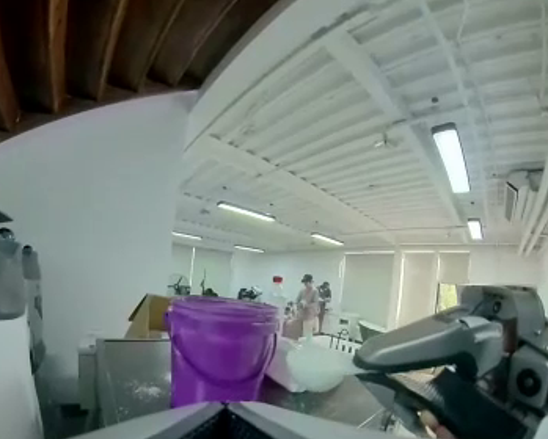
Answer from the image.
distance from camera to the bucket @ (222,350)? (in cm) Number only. 24.3
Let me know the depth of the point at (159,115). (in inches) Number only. 63.2
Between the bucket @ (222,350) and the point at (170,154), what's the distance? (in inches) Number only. 67.2
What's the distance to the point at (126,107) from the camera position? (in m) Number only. 1.411
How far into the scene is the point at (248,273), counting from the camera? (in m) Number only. 5.620
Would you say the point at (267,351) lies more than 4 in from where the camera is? yes
